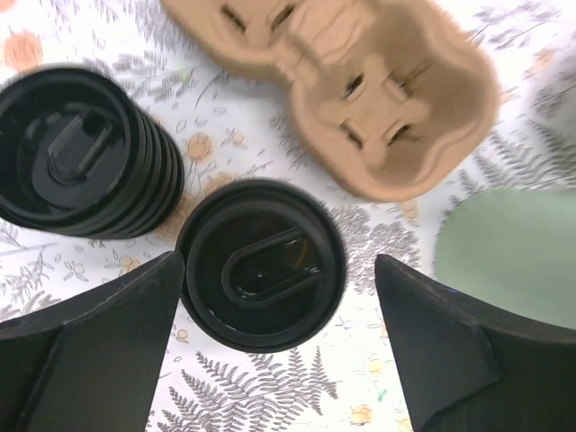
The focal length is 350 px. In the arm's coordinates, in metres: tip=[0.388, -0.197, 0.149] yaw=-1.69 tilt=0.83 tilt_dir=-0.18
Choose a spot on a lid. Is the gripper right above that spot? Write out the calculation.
Lid: pixel (261, 247)
Spot straight below the gripper: (275, 255)
Error right in the image ≈ -0.008 m
Error up in the image ≈ 0.004 m
Image right, in the arm's axes = (cos(yaw), sin(yaw)) = (cos(-1.69), sin(-1.69)) = (-0.119, -0.993)
Image up, in the arm's axes = (-sin(yaw), cos(yaw)) = (0.993, -0.119)
Move = error right × image right + error up × image up = -0.008 × (-0.119, -0.993) + 0.004 × (0.993, -0.119) = (0.005, 0.007) m
Goal = tip + move = (0.388, -0.197) + (0.005, 0.007) = (0.393, -0.190) m
Distance to move = √(0.005² + 0.007²) = 0.009 m
Lined up (within 0.02 m)? 0.009 < 0.02, so yes
